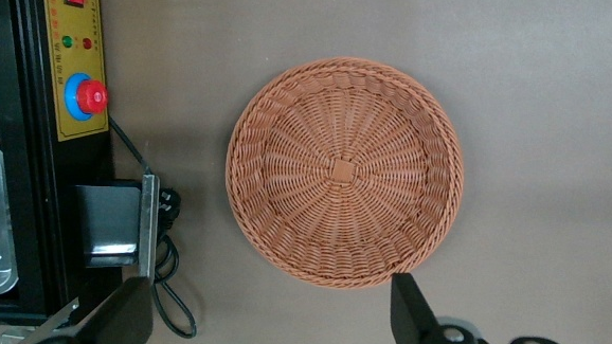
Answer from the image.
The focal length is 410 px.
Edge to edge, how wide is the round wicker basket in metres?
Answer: 0.290 m
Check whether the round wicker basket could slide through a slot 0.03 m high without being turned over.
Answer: no
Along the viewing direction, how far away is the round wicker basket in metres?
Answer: 0.546 m
